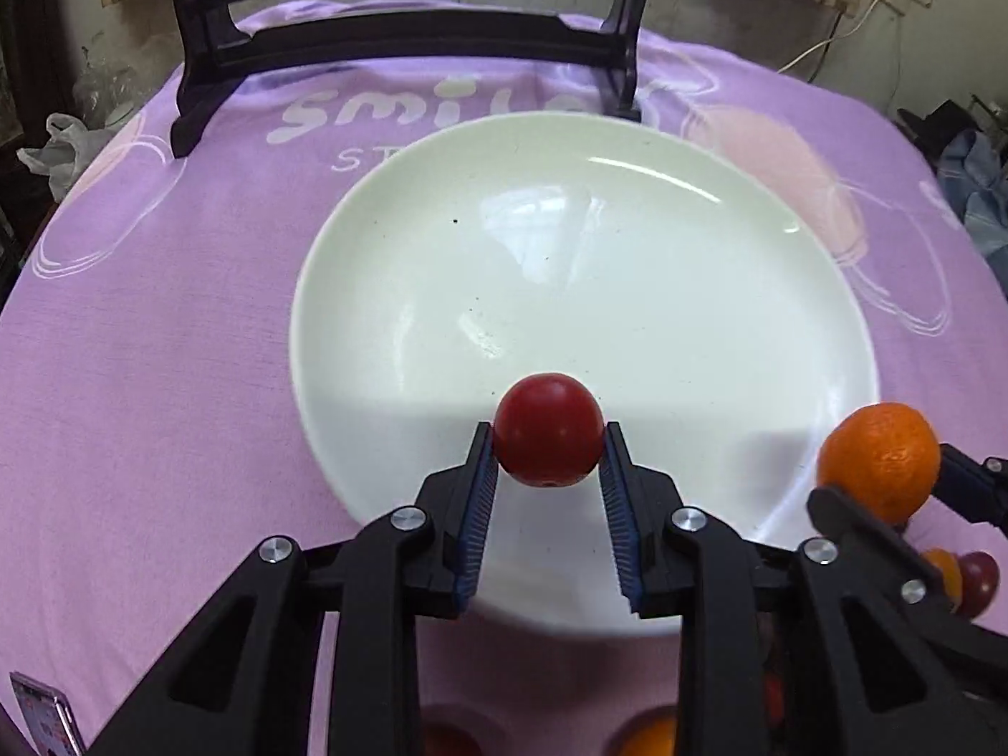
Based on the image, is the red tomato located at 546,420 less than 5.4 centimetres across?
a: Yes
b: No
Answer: a
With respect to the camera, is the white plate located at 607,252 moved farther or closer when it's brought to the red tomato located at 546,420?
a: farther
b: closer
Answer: b
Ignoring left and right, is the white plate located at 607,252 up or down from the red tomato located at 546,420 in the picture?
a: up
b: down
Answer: a
